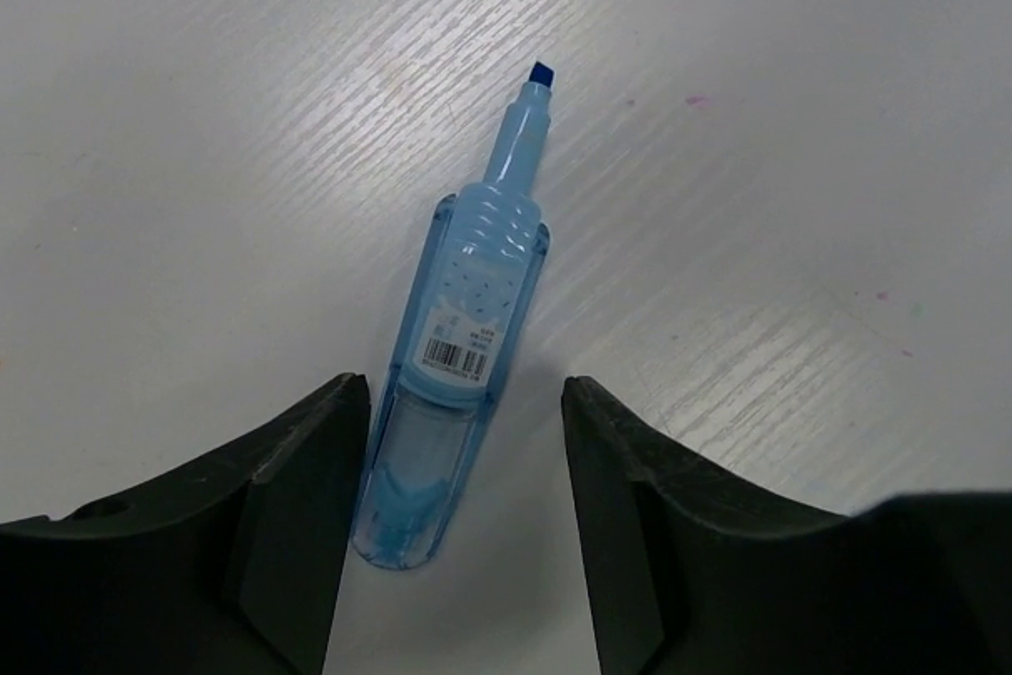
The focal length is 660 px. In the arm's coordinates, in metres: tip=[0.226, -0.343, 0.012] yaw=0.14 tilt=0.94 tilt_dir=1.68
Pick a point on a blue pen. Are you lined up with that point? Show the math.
Blue pen: at (486, 244)
Spot straight below the gripper: (459, 388)
Gap right in the picture ~ 0.005 m
Gap up in the picture ~ 0.031 m
Picture right, in the arm's axes = (cos(yaw), sin(yaw)) = (cos(0.14), sin(0.14)) = (0.990, 0.140)
Picture up, in the arm's axes = (-sin(yaw), cos(yaw)) = (-0.140, 0.990)
Move = gap right * picture right + gap up * picture up = 0.005 * (0.990, 0.140) + 0.031 * (-0.140, 0.990) = (0.001, 0.031) m
Goal = tip + move = (0.226, -0.343) + (0.001, 0.031) = (0.227, -0.312) m
Length of the move = sqrt(0.001**2 + 0.031**2) = 0.031 m
Lined up (within 0.02 m)? 0.031 >= 0.02, so no
